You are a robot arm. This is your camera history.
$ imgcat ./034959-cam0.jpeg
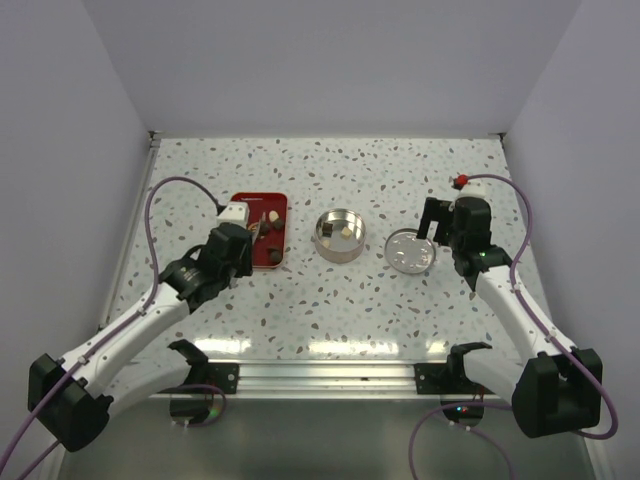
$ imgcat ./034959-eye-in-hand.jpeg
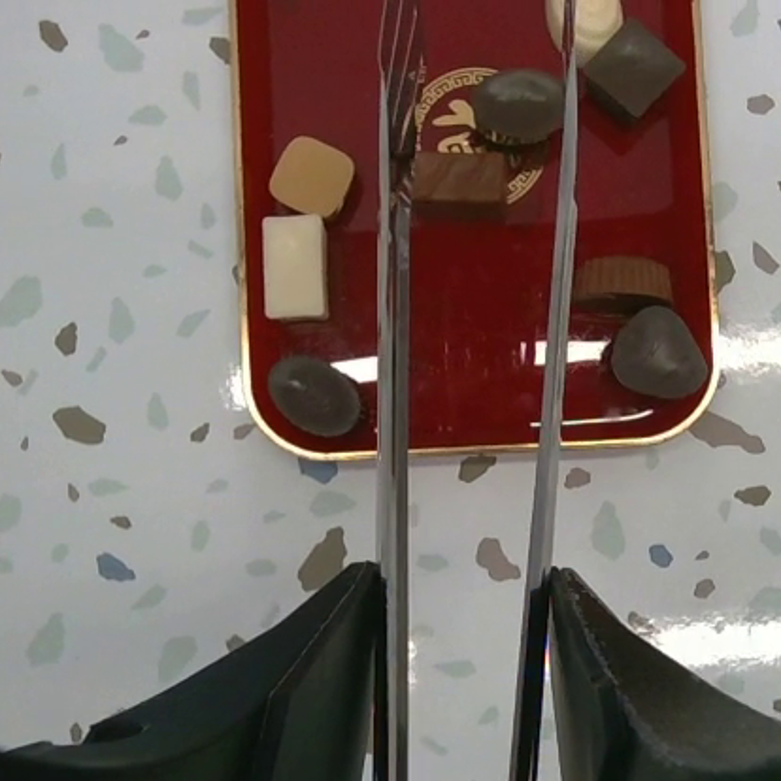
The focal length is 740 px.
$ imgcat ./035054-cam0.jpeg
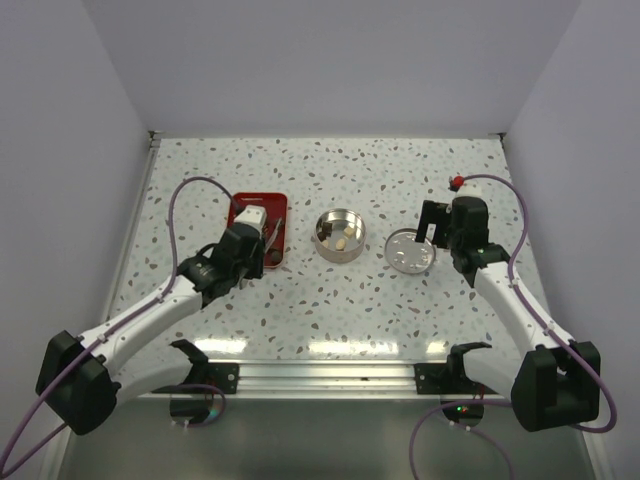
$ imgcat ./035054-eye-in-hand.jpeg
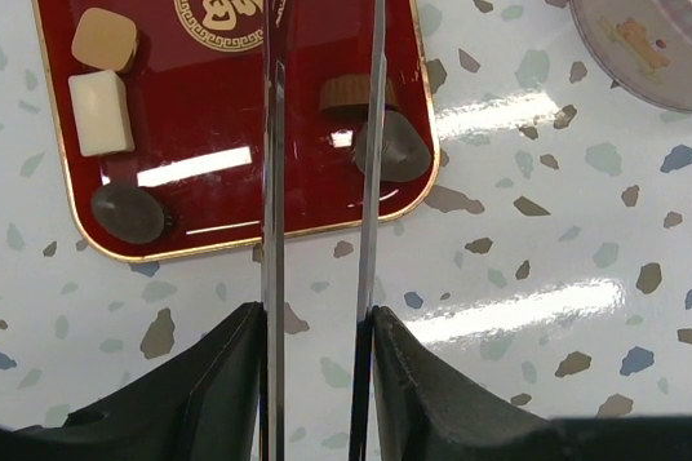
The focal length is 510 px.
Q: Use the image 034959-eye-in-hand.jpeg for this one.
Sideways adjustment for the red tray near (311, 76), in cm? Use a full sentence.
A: Taken left-right from the claw, the red tray near (311, 76) is located 6.3 centimeters to the left.
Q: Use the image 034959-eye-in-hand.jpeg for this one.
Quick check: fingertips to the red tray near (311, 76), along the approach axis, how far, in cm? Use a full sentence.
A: Measured along the approach axis, the fingertips are short of the red tray near (311, 76) by 21.4 centimeters.
